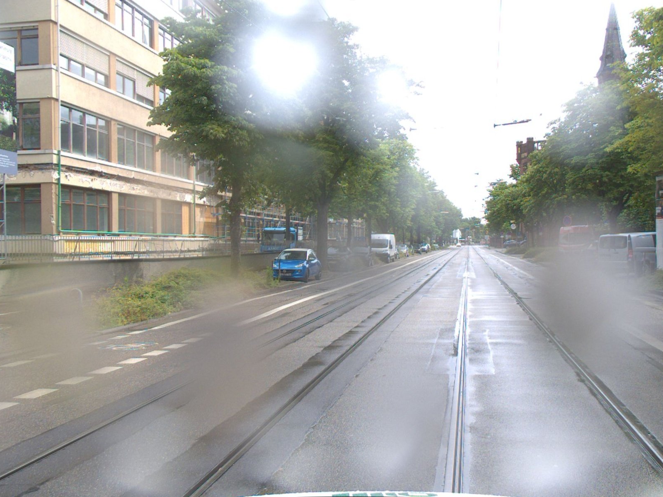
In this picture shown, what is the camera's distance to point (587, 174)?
37675 millimetres

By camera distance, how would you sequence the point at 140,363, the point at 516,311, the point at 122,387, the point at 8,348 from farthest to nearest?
1. the point at 516,311
2. the point at 8,348
3. the point at 140,363
4. the point at 122,387

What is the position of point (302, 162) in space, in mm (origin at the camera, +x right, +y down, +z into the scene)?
(-1440, -4030, 32957)

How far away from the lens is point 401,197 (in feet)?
223

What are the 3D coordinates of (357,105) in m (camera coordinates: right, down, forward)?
(1.33, -6.88, 33.66)

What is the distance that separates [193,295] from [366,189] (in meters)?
28.8

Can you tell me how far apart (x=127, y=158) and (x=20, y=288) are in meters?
26.8

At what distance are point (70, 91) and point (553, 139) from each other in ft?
92.8

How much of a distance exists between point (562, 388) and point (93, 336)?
9769 millimetres

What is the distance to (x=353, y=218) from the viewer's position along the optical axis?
47.0 m

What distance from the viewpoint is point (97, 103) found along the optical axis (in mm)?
39083

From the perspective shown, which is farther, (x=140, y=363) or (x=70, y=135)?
(x=70, y=135)

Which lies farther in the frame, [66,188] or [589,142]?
[589,142]

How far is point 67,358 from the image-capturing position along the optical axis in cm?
1018

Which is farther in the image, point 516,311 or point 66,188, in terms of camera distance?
point 66,188

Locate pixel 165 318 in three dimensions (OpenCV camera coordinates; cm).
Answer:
(-395, 159, 1608)

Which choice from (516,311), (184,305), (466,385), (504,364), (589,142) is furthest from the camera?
(589,142)

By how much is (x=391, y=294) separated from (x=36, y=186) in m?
23.5

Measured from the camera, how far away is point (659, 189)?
2607 centimetres

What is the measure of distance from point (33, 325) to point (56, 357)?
4022 millimetres

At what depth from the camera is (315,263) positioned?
31686 mm

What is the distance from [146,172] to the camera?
44.7m

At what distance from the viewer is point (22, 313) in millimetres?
16228
